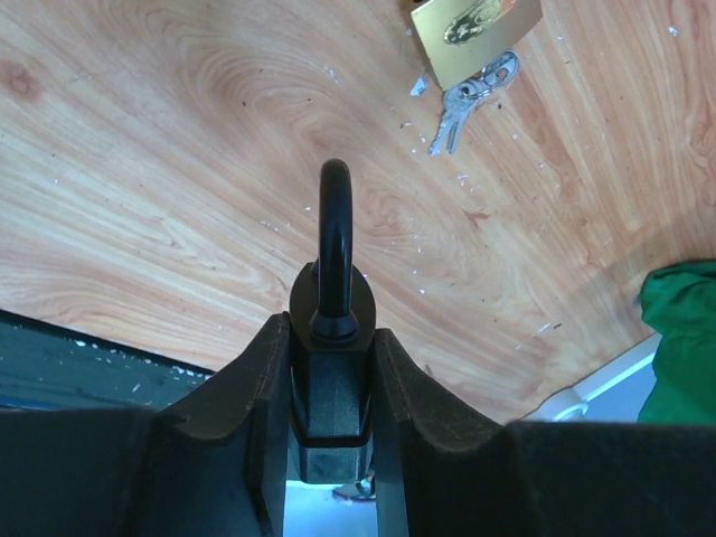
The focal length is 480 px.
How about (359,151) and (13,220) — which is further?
(359,151)

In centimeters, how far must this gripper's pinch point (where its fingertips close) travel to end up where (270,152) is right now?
12.1

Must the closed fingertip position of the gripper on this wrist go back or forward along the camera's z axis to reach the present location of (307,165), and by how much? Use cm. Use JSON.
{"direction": "forward", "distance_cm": 10.0}

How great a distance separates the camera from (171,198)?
0.764 ft

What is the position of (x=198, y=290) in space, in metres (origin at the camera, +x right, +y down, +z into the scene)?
(-0.094, 0.013, 0.280)

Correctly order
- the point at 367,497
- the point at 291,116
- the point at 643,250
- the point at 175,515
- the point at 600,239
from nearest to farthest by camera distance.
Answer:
1. the point at 175,515
2. the point at 291,116
3. the point at 600,239
4. the point at 643,250
5. the point at 367,497

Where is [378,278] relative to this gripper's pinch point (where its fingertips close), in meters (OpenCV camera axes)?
(0.022, -0.013, 0.188)

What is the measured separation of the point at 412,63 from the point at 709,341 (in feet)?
1.23

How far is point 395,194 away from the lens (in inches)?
11.33

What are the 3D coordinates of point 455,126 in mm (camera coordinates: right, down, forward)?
(53, -77, 268)

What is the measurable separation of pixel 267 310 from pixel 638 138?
0.28 meters

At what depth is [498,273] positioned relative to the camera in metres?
0.39

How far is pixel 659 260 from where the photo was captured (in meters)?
0.48

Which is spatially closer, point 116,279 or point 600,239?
point 116,279

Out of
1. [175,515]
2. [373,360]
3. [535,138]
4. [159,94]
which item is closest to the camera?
[175,515]

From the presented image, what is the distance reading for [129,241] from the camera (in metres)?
0.24

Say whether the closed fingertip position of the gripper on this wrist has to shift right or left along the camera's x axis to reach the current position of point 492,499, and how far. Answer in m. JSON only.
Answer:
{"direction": "right", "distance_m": 0.019}

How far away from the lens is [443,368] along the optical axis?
473 millimetres

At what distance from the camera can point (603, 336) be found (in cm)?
57.1

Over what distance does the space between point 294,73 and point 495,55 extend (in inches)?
3.69

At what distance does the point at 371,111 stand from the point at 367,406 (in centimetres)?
15.9

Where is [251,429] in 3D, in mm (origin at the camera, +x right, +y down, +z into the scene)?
(-16, 24, 71)

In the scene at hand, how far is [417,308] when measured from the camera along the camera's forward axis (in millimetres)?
381

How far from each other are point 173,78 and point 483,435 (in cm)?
18.6

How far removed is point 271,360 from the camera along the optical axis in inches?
4.13

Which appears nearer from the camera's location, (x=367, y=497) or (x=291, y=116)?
(x=291, y=116)

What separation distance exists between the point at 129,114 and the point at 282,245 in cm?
11.1
